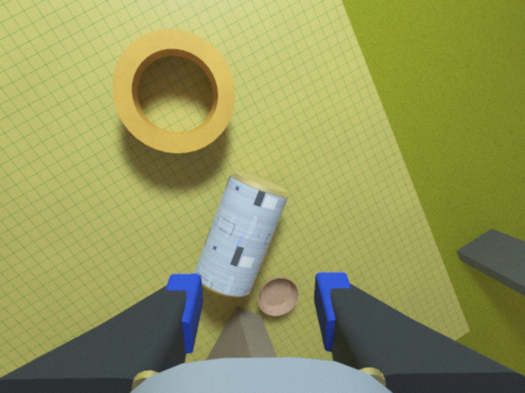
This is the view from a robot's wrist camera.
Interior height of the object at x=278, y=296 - 1.2 centimeters
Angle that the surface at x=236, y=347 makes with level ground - 90 degrees
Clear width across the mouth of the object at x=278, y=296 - 5.0 centimeters
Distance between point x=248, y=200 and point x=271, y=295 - 15.8 centimeters
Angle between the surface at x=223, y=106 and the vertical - 90 degrees
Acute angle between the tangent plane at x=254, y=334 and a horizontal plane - 90 degrees
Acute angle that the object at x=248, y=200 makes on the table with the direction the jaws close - 68 degrees
